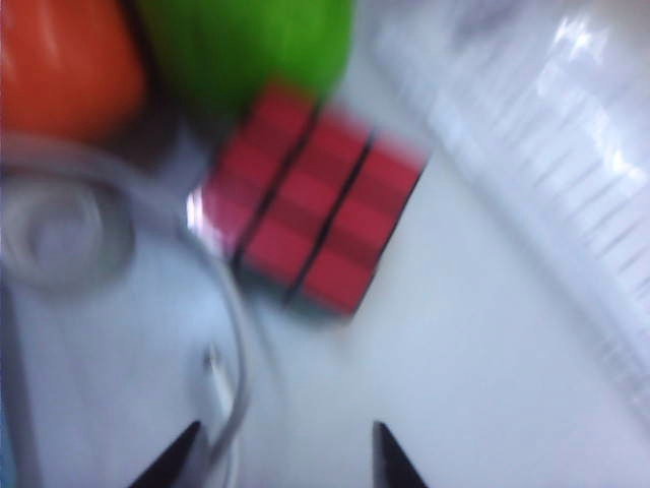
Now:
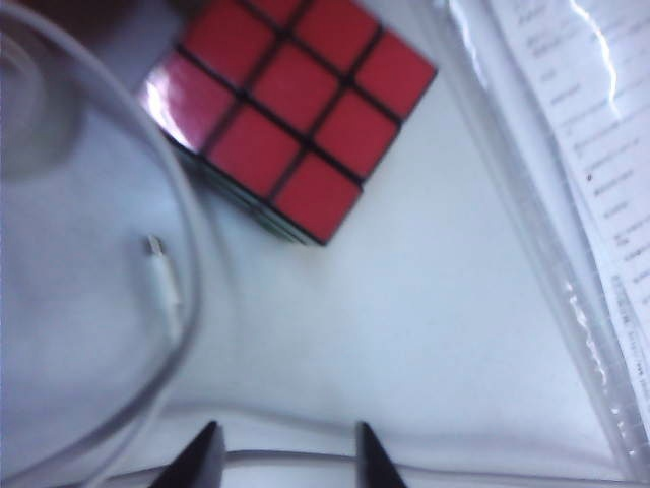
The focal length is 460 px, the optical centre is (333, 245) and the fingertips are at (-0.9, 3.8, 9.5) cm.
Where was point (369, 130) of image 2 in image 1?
[372, 223]
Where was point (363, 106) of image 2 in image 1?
[363, 204]
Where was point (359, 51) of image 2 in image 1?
[354, 162]
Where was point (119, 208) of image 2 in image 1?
[175, 318]
